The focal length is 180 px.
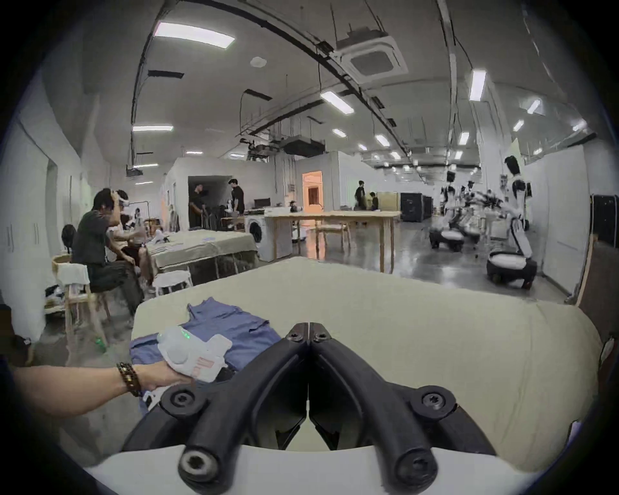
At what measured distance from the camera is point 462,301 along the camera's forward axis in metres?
0.579

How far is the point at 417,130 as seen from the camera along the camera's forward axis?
267.30 inches

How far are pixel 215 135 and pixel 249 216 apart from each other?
23.289 feet

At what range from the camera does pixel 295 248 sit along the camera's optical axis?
3609 millimetres

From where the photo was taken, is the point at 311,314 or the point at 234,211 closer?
the point at 311,314

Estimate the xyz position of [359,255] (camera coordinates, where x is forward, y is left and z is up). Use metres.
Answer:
(3.023, -0.848, -0.130)

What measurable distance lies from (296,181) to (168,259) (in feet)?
25.001

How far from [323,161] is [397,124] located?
436.3 cm

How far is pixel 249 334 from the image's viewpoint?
0.518m

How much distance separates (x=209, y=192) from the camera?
6764 mm

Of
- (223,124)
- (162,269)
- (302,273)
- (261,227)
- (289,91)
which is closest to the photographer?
(302,273)

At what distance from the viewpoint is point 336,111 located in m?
6.432

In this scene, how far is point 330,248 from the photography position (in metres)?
3.577

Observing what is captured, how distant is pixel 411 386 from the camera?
0.286 m

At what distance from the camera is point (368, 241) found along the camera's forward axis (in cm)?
405.1

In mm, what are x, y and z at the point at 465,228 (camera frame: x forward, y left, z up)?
(3253, -3637, 446)

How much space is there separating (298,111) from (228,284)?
526.0 centimetres

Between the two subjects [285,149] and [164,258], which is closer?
[164,258]

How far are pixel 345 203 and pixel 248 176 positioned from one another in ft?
13.773

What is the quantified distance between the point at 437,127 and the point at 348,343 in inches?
394.27

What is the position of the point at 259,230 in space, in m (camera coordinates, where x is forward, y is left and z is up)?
(2.783, 0.791, 0.268)

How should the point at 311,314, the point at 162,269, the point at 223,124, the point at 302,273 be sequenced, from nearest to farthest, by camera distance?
the point at 311,314
the point at 302,273
the point at 162,269
the point at 223,124

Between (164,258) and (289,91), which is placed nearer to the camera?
(164,258)
